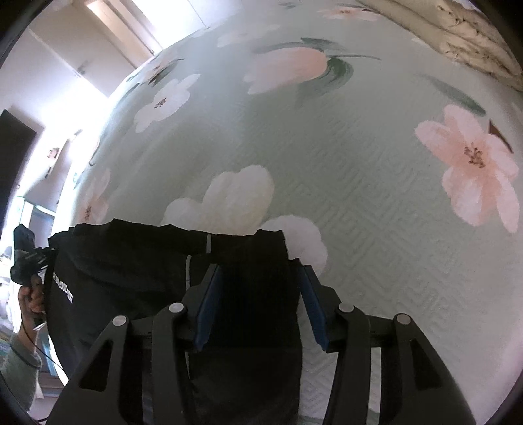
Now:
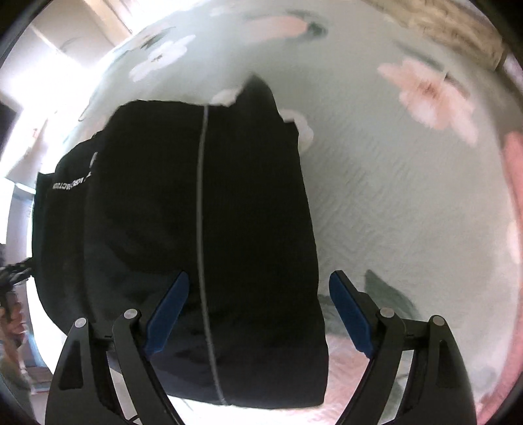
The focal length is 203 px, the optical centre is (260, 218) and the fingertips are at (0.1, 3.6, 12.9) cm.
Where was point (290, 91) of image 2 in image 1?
[303, 180]
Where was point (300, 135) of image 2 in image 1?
[309, 260]
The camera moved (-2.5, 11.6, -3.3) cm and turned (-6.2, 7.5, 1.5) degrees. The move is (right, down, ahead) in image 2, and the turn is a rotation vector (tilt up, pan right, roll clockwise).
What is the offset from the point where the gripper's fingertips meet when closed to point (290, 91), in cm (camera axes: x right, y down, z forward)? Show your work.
In image 1: (303, 180)
Lens distortion: too large to triangulate
Depth by eye ~ 24.5 cm
Right of the camera ~ 4.2 cm
Down from the camera ~ -18.1 cm
Offset = (right, down, depth) - fingertips = (4.2, -18.1, 24.5) - (0.1, 3.6, 12.9) = (4.1, -21.7, 11.6) cm
Between the fingers? no
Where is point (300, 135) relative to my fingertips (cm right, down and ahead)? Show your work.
In image 1: (309, 260)
Lens distortion: too large to triangulate
Depth by eye ~ 22.6 cm
Right of the camera ~ 4.8 cm
Down from the camera ~ -10.0 cm
Offset = (right, down, depth) - fingertips = (4.8, -10.0, 22.6) - (0.1, 3.6, 12.9) = (4.7, -13.6, 9.7) cm
Between the fingers? no
